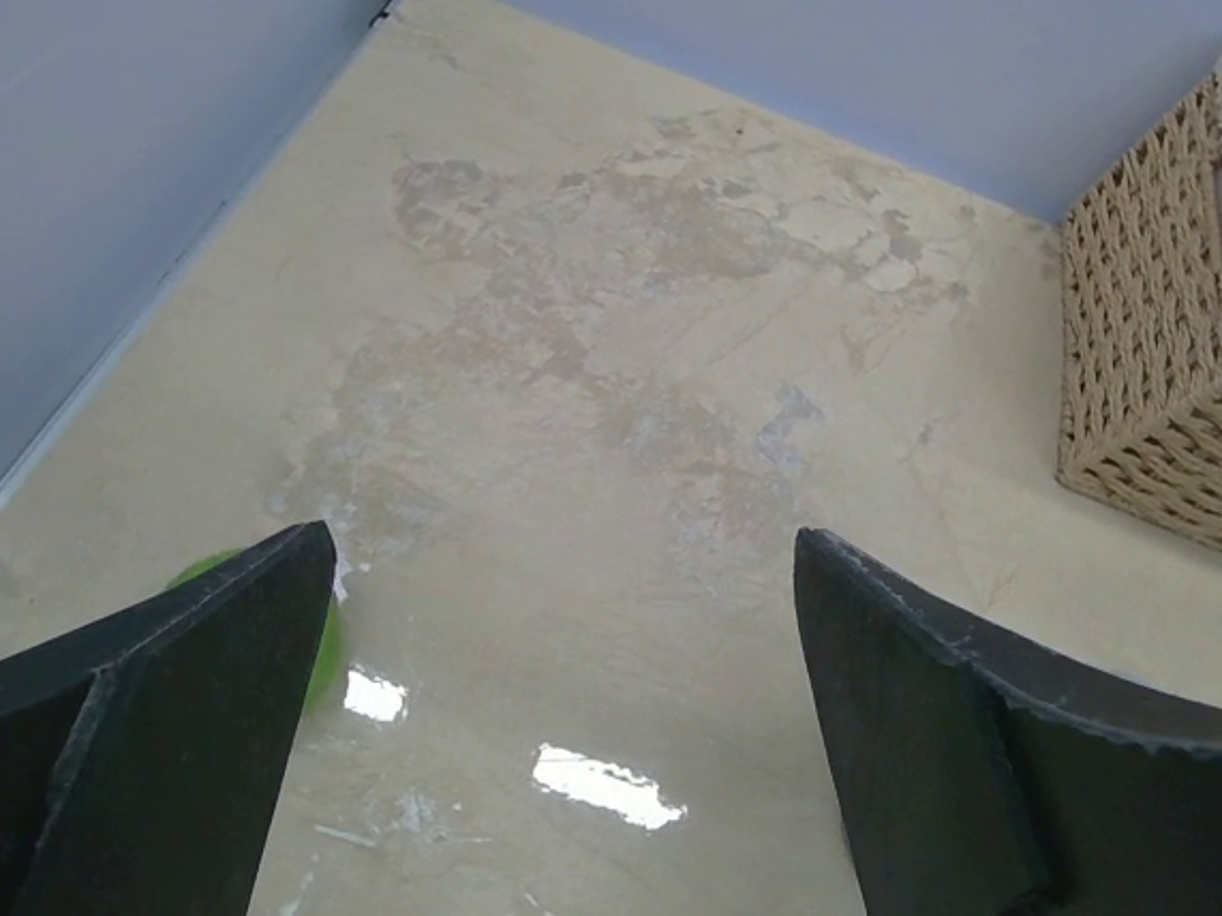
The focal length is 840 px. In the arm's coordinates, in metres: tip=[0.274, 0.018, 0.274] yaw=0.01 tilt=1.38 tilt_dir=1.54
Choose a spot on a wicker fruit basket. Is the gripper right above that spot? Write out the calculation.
Wicker fruit basket: at (1158, 364)
Spot straight below the gripper: (470, 764)
Offset right in the image ≈ 0.357 m
Offset up in the image ≈ 0.200 m
Image right, in the arm's axes = (cos(yaw), sin(yaw)) = (cos(0.01), sin(0.01)) = (1.000, 0.010)
Image up, in the arm's axes = (-sin(yaw), cos(yaw)) = (-0.010, 1.000)
Move = offset right × image right + offset up × image up = 0.357 × (1.000, 0.010) + 0.200 × (-0.010, 1.000) = (0.355, 0.204) m
Goal = tip + move = (0.274, 0.018) + (0.355, 0.204) = (0.629, 0.222) m
Distance to move = √(0.355² + 0.204²) = 0.409 m
Lined up (within 0.02 m)? 0.409 ≥ 0.02, so no
